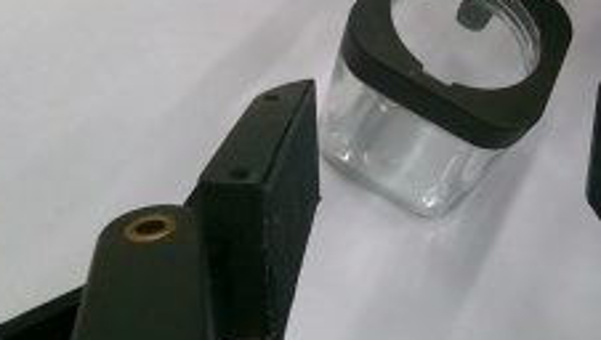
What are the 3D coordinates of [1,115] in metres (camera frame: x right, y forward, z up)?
(-0.116, 0.248, 0.022)

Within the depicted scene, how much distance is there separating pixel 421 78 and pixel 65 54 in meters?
0.164

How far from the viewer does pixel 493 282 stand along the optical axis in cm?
23.8

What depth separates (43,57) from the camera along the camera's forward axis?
0.263 metres

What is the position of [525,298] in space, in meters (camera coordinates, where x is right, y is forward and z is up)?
(0.095, 0.236, -0.055)

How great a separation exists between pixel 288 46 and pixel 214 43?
35 millimetres

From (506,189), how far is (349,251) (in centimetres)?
8.2

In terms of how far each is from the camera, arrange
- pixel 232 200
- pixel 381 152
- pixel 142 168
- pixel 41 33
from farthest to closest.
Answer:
pixel 41 33 → pixel 142 168 → pixel 381 152 → pixel 232 200

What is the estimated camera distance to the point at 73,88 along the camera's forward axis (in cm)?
25.8

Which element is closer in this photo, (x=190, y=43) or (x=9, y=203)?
(x=9, y=203)

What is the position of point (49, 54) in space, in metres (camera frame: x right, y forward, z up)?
(-0.106, 0.264, 0.050)

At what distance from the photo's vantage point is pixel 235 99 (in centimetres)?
26.4

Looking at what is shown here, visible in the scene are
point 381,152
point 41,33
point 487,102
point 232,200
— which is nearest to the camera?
point 232,200

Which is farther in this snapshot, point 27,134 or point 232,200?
point 27,134

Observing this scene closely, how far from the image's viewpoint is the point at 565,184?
0.867 feet

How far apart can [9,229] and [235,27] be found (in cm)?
12.7

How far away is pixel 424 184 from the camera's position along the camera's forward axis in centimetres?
22.4

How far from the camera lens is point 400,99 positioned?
188mm

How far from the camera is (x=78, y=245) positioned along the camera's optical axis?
0.228 meters

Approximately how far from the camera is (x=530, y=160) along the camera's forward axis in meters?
0.268

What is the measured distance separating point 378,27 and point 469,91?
3.7 centimetres

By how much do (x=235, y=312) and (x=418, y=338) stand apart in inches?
6.25

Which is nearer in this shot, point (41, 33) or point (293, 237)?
point (293, 237)
